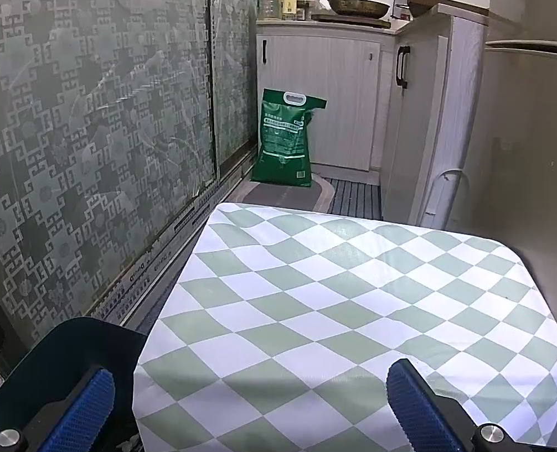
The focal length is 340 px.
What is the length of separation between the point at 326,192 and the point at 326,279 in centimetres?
122.1

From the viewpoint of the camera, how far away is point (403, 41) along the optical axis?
100.4 centimetres

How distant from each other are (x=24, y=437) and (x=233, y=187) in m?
1.341

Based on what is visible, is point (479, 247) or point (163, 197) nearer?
point (479, 247)

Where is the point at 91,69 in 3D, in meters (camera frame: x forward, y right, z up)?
(0.522, -0.339, 0.307)

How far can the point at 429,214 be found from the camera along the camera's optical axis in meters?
0.637

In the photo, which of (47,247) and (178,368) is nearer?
(178,368)

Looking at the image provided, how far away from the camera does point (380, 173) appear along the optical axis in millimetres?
1480

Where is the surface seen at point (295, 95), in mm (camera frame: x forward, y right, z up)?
(1419, 81, 576)

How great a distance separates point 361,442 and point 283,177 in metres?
1.361

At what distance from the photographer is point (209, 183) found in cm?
117.0

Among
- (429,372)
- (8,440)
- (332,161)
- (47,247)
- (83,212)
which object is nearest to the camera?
(8,440)

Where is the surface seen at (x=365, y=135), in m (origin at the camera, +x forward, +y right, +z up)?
(1.452, 0.391, 0.410)

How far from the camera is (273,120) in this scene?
1.421 meters

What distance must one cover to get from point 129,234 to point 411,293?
672 millimetres

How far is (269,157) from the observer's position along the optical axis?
146.1 centimetres

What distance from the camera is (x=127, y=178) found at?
706 mm

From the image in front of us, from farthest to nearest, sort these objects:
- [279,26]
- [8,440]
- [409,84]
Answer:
[279,26], [409,84], [8,440]

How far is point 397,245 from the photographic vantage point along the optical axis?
0.988 ft

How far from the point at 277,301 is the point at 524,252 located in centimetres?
26.6

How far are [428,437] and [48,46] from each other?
0.640 m

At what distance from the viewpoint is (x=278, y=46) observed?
133.3cm

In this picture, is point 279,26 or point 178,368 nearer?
point 178,368
